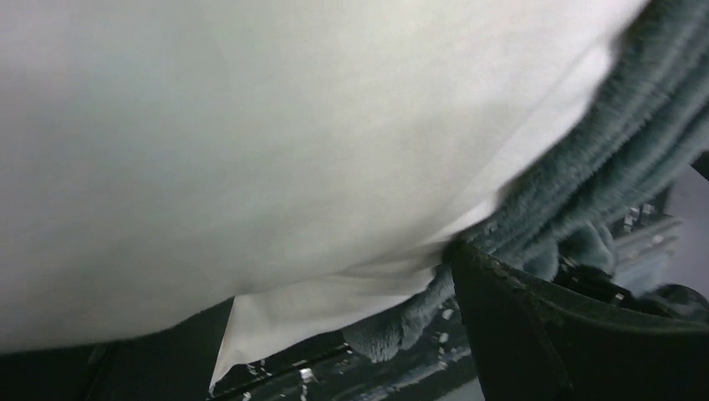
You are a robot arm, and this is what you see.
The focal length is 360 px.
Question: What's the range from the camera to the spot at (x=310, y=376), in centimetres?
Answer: 32.8

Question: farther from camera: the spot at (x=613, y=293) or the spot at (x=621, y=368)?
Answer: spot at (x=613, y=293)

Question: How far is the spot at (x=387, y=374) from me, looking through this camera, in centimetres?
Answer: 37.4

